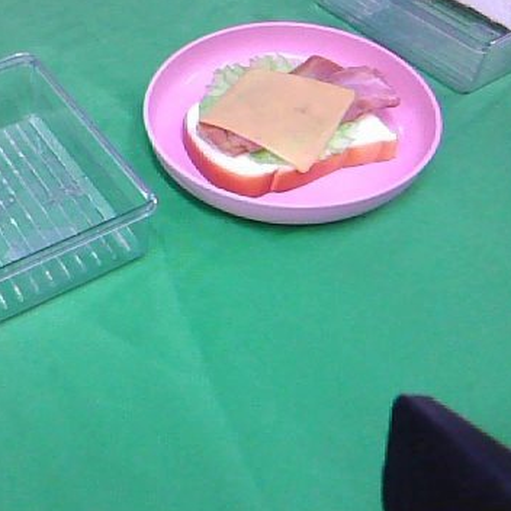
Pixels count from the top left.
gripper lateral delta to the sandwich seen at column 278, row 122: right 9cm
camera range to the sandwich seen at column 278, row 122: 51cm
